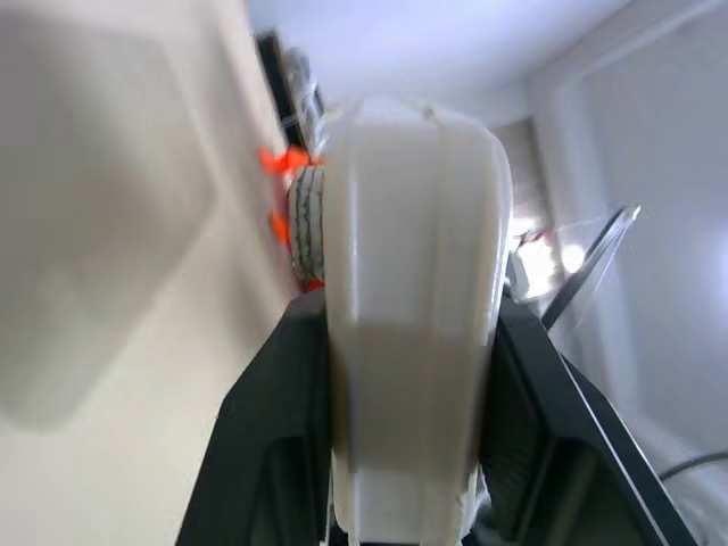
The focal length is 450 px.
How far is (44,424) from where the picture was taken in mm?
101

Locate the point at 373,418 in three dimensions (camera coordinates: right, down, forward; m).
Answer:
(0.002, 0.022, 0.070)

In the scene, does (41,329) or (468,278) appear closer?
(468,278)

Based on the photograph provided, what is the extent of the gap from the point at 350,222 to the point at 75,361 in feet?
0.310

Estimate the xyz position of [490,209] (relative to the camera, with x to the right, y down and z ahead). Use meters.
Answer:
(0.017, -0.009, 0.061)

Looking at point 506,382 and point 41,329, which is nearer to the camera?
point 506,382

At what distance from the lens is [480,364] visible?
0.066 metres

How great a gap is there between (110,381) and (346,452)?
0.286 ft

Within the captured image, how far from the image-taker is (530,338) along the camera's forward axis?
0.066 m

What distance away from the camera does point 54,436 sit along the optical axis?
0.103 m

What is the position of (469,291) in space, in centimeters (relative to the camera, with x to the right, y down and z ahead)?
(1.5, 0.2, 6.4)

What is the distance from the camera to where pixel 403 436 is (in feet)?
0.233

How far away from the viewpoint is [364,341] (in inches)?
2.58

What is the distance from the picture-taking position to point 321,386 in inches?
2.41

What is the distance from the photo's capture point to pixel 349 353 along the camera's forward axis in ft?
0.217

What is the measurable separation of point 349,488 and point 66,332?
85 mm

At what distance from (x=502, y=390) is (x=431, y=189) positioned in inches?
1.19

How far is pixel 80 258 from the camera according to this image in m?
0.124

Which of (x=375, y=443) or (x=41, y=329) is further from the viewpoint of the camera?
(x=41, y=329)

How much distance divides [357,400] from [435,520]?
3.0 cm
